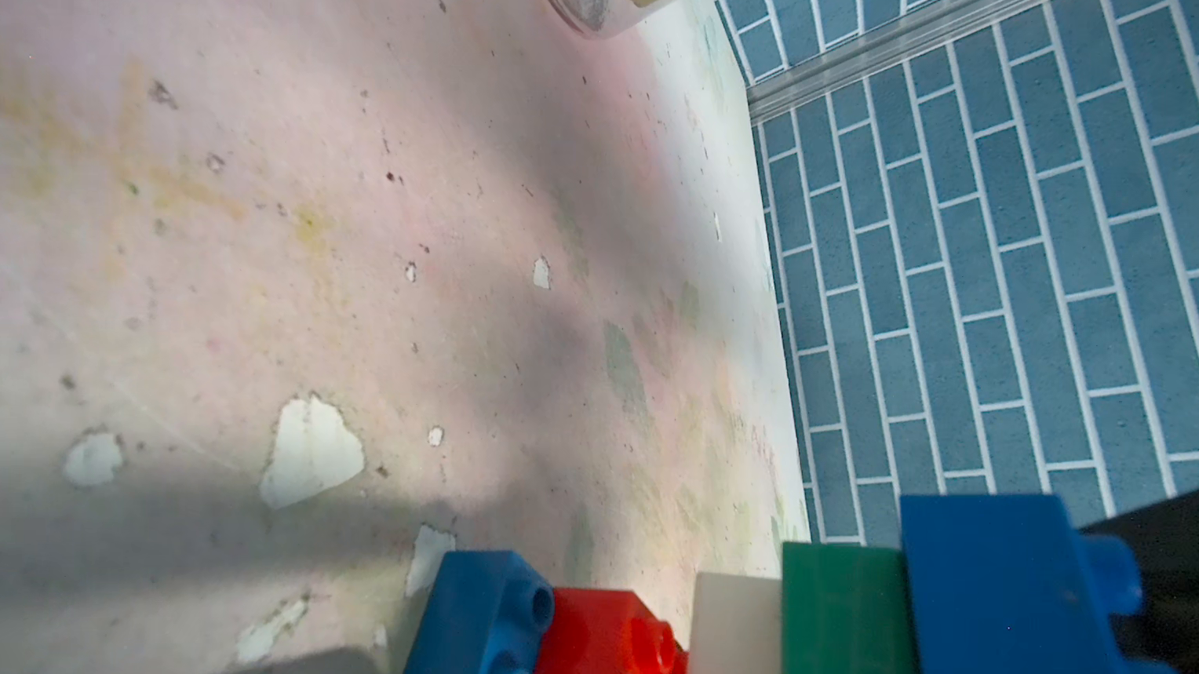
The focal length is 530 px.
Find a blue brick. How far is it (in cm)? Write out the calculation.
Pixel: (469, 668)
Edges: (421, 621), (535, 661)
Size in the image = √((535 − 421)² + (661 − 621)²) = 121 px
Actual size ≈ 2.3 cm
Depth = focal length × actual size / size in the image = 530 × 2.3 / 121 = 10.1 cm
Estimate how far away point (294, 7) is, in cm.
10.0
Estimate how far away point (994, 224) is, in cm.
57.1
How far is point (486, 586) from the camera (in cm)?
10.2
